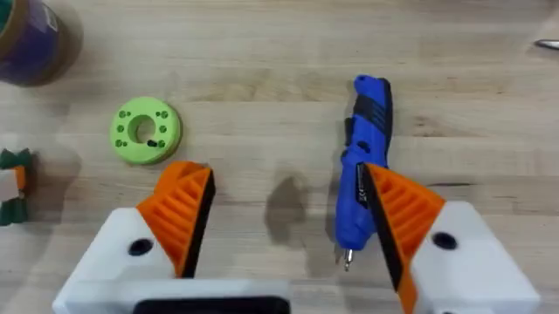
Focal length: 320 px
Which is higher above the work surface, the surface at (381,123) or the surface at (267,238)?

It's the surface at (381,123).

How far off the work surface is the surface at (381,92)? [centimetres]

Its height is 3.5 cm.

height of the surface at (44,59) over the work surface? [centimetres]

Its height is 3.4 cm.

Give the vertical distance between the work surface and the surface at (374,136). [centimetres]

Its height is 3.9 cm.

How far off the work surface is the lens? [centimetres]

The camera is at 40.2 cm.

